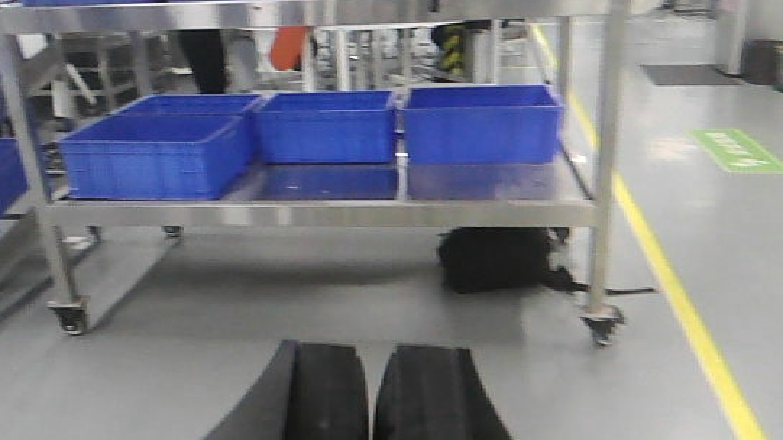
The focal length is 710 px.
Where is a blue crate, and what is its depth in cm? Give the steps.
Pixel: (463, 123)
Edges: (404, 125), (557, 123)
Span in pixels = √((557 − 404)² + (125 − 123)²) = 153 px
Physical span ≈ 41.4 cm
Depth = focal length × physical span / span in pixels = 710 × 41.4 / 153 = 192.1 cm
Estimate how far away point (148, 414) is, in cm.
171.7
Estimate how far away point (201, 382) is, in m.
1.84
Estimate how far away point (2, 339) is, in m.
2.06
